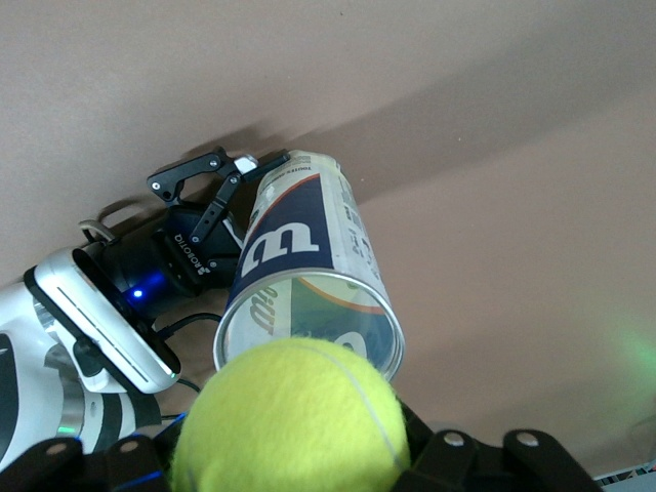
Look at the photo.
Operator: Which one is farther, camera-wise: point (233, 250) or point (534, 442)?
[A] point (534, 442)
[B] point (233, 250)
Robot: [B] point (233, 250)
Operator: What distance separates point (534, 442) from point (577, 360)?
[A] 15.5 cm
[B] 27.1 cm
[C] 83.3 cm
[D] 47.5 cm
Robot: [D] 47.5 cm
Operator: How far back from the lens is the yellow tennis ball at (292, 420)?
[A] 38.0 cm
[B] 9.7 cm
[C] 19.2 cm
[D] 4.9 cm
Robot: [B] 9.7 cm
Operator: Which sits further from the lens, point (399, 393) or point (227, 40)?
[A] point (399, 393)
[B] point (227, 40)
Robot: [A] point (399, 393)
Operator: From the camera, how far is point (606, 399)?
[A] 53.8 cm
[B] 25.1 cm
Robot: [A] 53.8 cm
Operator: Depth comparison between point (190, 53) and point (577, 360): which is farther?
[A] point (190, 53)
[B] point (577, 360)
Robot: [B] point (577, 360)
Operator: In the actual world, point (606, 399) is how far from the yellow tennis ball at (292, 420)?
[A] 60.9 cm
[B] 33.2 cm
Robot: [A] 60.9 cm
